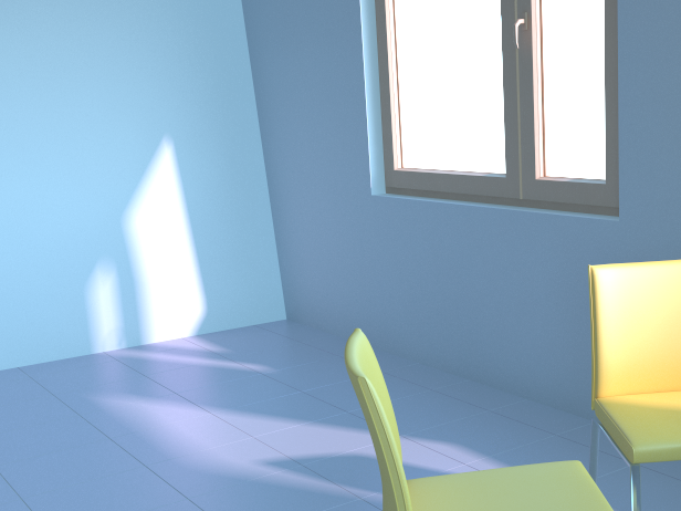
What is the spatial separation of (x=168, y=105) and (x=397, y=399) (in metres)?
2.07

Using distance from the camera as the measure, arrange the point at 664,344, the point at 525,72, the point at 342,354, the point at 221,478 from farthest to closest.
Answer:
the point at 342,354, the point at 525,72, the point at 221,478, the point at 664,344

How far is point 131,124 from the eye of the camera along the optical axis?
16.0 ft

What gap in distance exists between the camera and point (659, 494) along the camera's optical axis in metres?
2.69

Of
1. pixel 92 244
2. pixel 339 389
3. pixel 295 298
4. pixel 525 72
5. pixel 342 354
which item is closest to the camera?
pixel 525 72

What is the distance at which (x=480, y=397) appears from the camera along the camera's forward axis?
3.69m

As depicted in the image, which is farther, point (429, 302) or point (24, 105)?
point (24, 105)

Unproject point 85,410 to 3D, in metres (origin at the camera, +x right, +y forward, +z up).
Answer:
(-0.99, 3.89, -0.61)

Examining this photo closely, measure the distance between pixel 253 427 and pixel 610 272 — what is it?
1592 mm

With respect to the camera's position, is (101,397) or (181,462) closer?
(181,462)

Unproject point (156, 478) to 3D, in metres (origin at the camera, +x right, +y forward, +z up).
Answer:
(-0.58, 3.13, -0.70)

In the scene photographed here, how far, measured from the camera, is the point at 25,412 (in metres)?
3.94

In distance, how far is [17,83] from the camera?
4.61 m

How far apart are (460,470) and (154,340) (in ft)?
7.68

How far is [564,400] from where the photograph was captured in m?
3.45

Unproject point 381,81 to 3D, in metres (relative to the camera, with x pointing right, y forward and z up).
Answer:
(0.18, 4.27, 0.75)

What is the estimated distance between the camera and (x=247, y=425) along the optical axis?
11.7 feet

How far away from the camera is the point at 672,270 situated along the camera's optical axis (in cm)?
245

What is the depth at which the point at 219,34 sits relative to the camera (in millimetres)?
5114

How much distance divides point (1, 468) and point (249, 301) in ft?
6.52

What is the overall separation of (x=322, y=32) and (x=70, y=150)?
51.1 inches

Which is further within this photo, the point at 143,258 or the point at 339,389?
the point at 143,258

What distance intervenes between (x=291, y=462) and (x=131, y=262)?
1.98 metres
